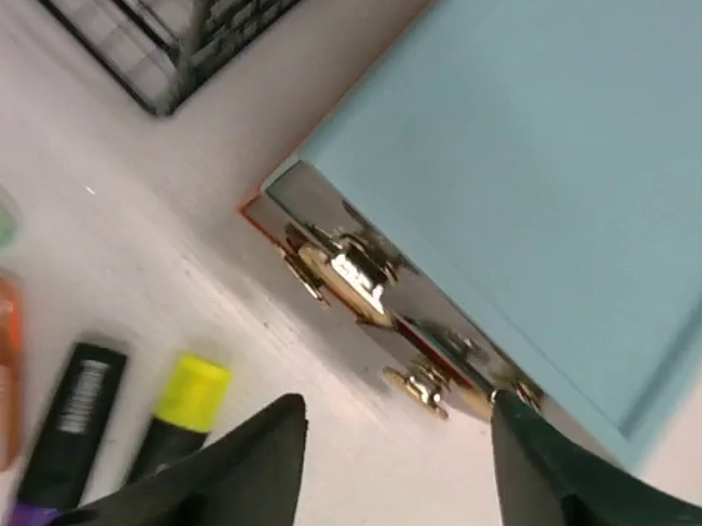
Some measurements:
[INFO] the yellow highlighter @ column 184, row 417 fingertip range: 16.3 cm
